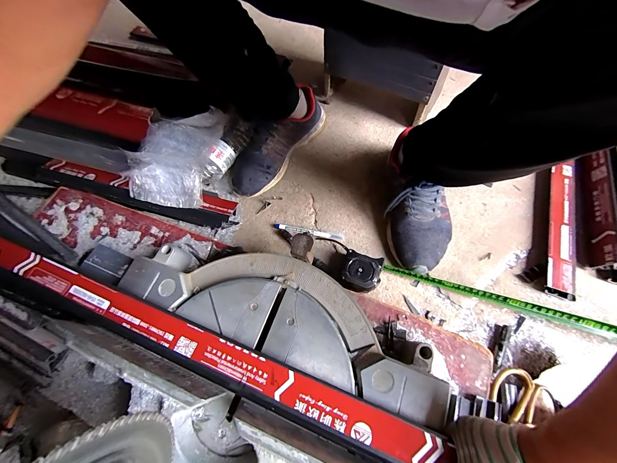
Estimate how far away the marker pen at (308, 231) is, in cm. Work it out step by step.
Edge pixels: (274, 227), (344, 238)
Actual size parallel to the image plane ≈ 14.2 cm
Apparent size = sqrt((344 - 274)^2 + (238 - 227)^2) = 71 px
Focal length ≈ 260 px
Distance = focal length * actual size / apparent size = 260 * 14.2 / 71 = 52.0 cm
